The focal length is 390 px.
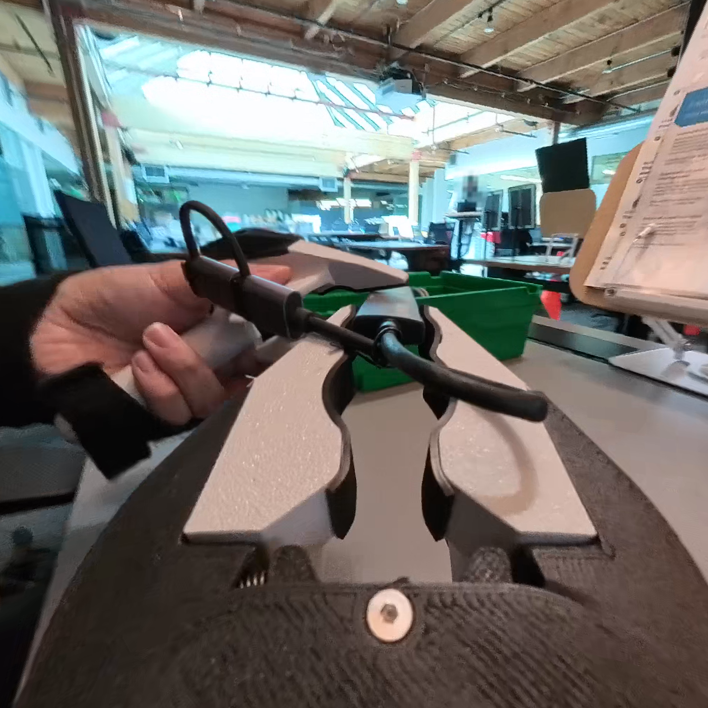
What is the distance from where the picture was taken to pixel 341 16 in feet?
15.50

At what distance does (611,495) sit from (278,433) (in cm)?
6.4

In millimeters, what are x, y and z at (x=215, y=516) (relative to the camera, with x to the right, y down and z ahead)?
(-23, 27, 68)

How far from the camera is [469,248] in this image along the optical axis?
4.68 meters

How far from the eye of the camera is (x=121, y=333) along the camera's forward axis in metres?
0.21

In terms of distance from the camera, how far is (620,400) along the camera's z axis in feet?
1.28

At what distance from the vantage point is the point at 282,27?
15.772 ft

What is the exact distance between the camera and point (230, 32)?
4.51m

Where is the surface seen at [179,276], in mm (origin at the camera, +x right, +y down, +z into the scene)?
(-84, -38, 198)

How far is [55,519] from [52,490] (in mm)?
1161

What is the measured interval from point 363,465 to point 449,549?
3.96 inches

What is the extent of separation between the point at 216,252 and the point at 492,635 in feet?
0.69

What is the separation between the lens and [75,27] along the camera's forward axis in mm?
4098

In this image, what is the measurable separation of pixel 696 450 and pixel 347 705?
380mm

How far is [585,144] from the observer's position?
1.67 m

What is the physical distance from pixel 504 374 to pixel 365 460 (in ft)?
0.73

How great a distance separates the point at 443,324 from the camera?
11.7 cm

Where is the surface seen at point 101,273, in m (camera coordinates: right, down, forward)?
(-0.122, -0.040, 0.203)
